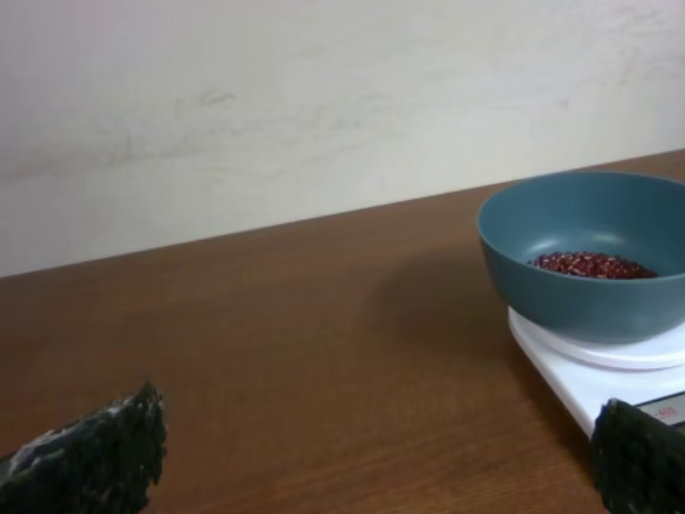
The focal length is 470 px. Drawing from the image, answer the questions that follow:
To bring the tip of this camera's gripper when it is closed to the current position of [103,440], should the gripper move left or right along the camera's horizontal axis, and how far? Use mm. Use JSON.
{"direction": "left", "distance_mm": 47}

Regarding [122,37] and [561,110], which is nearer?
[122,37]

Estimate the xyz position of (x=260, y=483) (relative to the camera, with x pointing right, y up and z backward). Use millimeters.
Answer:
(-50, -140, -291)

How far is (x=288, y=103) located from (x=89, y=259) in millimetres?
324

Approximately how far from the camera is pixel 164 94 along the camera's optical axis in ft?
1.792

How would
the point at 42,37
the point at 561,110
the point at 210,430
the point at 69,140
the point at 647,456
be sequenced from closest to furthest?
the point at 647,456
the point at 210,430
the point at 42,37
the point at 69,140
the point at 561,110

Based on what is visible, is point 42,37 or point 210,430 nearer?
point 210,430

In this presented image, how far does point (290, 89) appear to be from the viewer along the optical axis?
1.834 ft

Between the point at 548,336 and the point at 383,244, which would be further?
the point at 383,244

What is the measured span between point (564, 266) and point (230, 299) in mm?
322

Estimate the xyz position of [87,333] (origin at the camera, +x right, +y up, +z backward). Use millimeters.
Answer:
(-247, -75, -475)

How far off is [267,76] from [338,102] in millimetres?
88

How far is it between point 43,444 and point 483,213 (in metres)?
0.316

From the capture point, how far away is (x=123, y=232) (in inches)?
24.11

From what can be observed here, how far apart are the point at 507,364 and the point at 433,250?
7.60 inches

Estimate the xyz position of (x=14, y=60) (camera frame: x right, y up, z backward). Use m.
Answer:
(-0.340, 0.205, -0.515)

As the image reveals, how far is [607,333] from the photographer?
272mm

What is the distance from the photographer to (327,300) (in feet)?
1.497

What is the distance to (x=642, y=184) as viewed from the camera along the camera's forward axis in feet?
1.138

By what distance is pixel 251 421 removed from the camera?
0.335 m

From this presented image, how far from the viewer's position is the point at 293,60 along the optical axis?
1.791ft

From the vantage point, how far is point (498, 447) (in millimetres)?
279

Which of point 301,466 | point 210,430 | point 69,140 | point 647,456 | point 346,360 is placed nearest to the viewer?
point 647,456

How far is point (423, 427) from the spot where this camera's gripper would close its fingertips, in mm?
228

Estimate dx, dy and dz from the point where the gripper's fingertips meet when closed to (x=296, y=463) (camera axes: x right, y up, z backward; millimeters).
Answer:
(-37, -98, -203)

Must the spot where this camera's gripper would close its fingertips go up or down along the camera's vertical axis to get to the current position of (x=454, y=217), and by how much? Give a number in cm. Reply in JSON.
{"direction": "up", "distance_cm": 8.3}

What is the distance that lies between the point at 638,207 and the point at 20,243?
0.679m
